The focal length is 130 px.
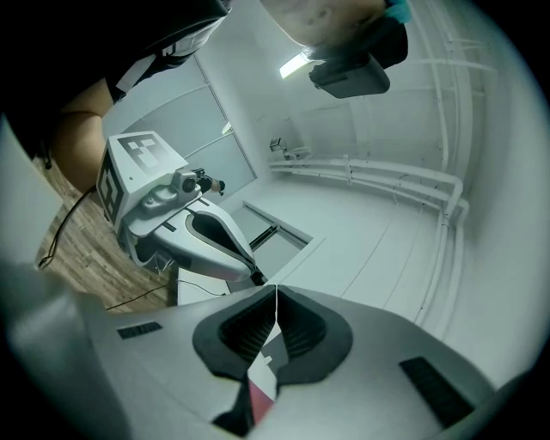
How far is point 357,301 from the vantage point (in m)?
0.78

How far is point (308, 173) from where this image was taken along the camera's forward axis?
7.073ft

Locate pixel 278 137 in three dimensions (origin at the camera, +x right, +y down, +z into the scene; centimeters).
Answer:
(3.0, -211.9, 283.7)

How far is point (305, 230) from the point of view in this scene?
5.027ft

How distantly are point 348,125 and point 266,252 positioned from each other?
8.102 ft

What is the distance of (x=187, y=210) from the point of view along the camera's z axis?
12.8 centimetres

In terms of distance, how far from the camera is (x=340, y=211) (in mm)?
1529

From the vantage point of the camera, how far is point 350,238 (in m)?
1.20

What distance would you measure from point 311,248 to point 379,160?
1882 millimetres

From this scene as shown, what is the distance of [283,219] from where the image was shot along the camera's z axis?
1868 mm

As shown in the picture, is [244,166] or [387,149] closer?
[387,149]

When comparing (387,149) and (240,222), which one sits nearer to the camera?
(387,149)

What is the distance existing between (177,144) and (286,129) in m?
2.46

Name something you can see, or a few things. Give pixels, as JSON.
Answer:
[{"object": "ceiling light", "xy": [294, 64]}]

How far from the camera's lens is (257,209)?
2.51m

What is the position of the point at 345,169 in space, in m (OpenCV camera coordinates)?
(0.930, -0.730, 1.564)

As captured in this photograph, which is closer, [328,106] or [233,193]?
[328,106]

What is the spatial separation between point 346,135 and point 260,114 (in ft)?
6.31
